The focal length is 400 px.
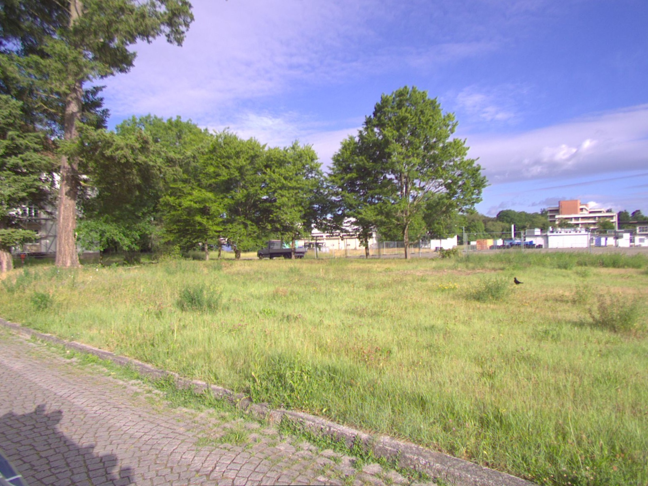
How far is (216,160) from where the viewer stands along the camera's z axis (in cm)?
3437

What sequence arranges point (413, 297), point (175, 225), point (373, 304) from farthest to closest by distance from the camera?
1. point (175, 225)
2. point (413, 297)
3. point (373, 304)

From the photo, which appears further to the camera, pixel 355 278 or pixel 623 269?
pixel 623 269

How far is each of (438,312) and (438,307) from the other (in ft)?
2.18

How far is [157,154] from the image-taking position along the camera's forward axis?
59.8 feet

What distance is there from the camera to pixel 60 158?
2103cm

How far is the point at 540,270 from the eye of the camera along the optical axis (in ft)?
58.3

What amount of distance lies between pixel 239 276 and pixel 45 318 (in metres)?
9.62

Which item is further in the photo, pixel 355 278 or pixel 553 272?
pixel 553 272

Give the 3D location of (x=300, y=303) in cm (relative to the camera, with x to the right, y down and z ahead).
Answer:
(-57, 141, 963)

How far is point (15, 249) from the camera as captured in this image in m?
18.7

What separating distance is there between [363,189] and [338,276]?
46.3 ft

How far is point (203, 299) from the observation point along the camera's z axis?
8.09 metres

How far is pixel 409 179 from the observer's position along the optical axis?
26.4 meters

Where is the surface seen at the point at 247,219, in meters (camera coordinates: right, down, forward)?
(-7.37, -2.21, 38.67)

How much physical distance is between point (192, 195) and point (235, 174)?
433 centimetres

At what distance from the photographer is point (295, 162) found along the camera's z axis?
34.0 meters

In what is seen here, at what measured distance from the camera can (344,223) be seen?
30719 millimetres

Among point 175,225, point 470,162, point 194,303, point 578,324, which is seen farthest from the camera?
point 175,225

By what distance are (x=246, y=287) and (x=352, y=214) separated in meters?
15.7

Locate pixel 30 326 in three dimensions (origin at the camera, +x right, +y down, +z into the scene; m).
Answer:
(-5.76, 1.59, 7.61)

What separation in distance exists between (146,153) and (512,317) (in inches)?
637
